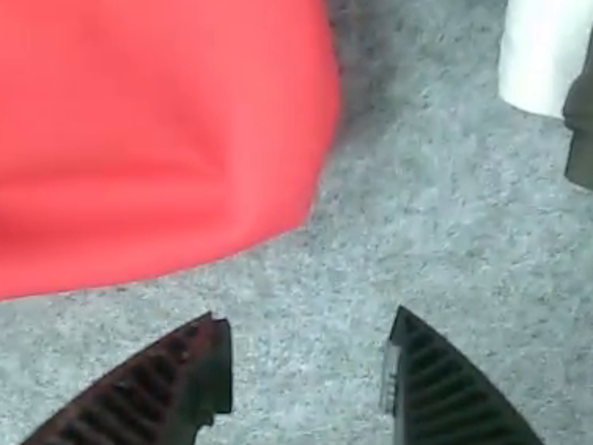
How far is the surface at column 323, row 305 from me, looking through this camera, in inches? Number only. 8.0
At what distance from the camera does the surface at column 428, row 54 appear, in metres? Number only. 0.164
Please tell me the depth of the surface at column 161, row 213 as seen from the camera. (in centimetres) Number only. 17.3
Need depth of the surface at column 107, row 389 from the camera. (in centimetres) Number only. 10.8
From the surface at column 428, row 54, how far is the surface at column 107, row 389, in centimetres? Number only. 10.3
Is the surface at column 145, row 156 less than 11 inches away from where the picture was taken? yep
